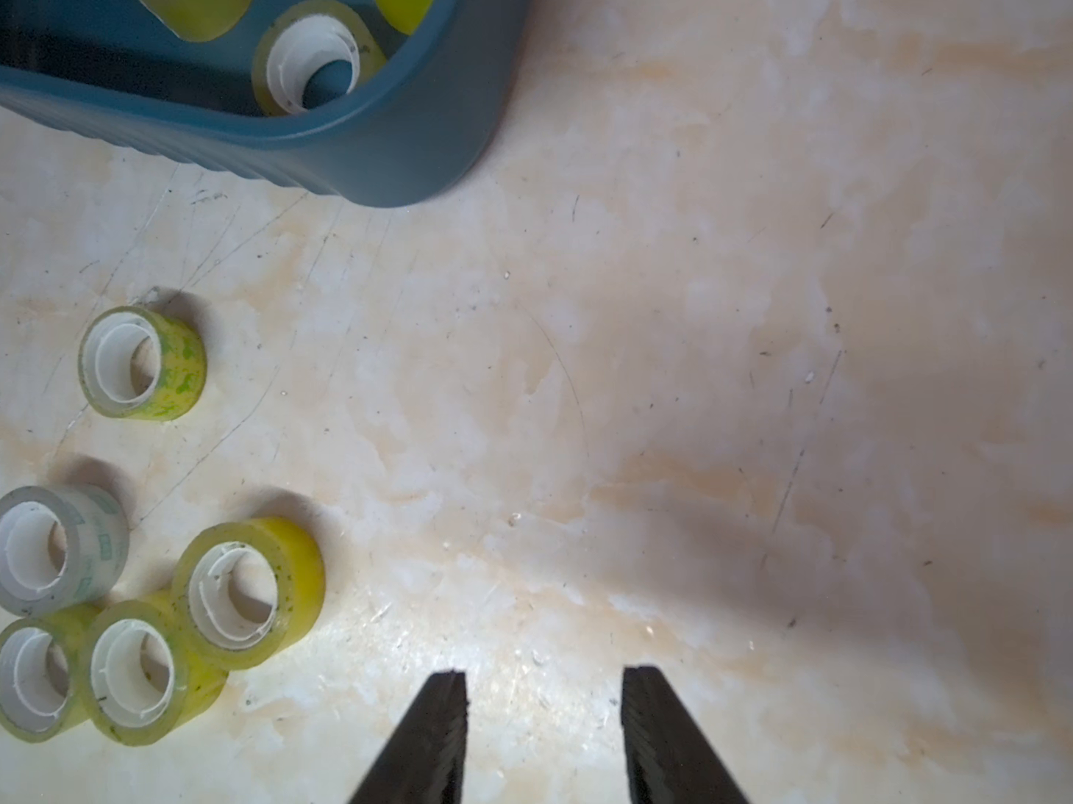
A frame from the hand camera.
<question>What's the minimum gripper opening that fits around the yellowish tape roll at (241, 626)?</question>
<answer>50 mm or so.</answer>
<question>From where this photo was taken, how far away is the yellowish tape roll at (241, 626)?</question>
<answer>Around 182 mm.</answer>
